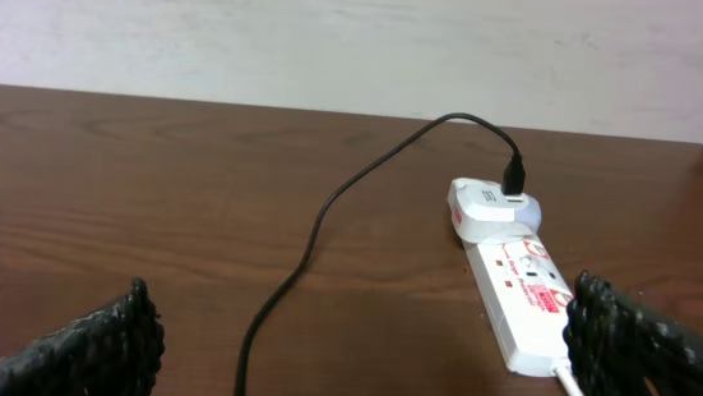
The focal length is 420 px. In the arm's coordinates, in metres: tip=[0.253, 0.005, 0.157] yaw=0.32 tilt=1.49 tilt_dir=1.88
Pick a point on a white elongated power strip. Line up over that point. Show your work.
White elongated power strip: pixel (496, 217)
Where the gripper would land: below the image
Offset right in the image ≈ 0.123 m
Offset up in the image ≈ 0.216 m
Image right, in the arm's axes = (cos(yaw), sin(yaw)) = (cos(0.32), sin(0.32)) = (0.949, 0.315)
Image up, in the arm's axes = (-sin(yaw), cos(yaw)) = (-0.315, 0.949)
Move = offset right × image right + offset up × image up = 0.123 × (0.949, 0.315) + 0.216 × (-0.315, 0.949) = (0.049, 0.244) m
Target = tip + move = (0.253, 0.005) + (0.049, 0.244) = (0.302, 0.249) m
Length of the move = √(0.049² + 0.244²) = 0.249 m
Lined up to begin with (within 0.02 m)? 0.249 ≥ 0.02, so no
